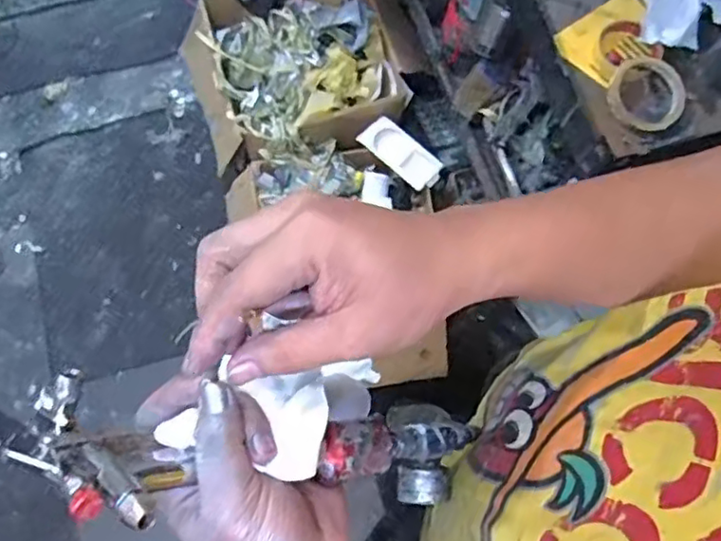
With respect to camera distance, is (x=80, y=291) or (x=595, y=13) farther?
(x=80, y=291)

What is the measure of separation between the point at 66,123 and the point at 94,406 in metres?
0.69

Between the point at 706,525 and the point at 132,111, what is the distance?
1549 millimetres

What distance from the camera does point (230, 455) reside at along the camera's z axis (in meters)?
0.29

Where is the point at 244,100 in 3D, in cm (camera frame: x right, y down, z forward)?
(-23.0, -33.6, 123.1)

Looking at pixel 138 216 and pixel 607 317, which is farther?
pixel 138 216

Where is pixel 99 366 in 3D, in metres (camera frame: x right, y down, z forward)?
(-0.562, 0.207, 1.338)

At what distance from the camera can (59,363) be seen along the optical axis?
1331mm

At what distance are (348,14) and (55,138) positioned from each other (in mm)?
768

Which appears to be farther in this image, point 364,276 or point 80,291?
point 80,291

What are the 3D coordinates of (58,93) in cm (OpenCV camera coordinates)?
(-72.4, -42.4, 149.3)

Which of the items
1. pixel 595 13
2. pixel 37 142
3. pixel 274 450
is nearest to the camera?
pixel 274 450

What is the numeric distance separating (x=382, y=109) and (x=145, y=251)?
2.020 ft

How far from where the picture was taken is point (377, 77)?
4.173 ft

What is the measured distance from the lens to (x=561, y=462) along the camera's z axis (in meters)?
0.32

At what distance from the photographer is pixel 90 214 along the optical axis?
1427 mm

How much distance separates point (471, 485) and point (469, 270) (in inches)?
5.72

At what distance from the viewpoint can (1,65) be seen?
4.945ft

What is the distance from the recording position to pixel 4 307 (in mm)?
1384

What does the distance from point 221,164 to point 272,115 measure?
17.9 centimetres

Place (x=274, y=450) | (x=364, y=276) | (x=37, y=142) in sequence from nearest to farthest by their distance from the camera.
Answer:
(x=364, y=276) → (x=274, y=450) → (x=37, y=142)

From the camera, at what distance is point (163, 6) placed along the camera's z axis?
1.52m

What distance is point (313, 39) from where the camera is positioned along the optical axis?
127.1cm
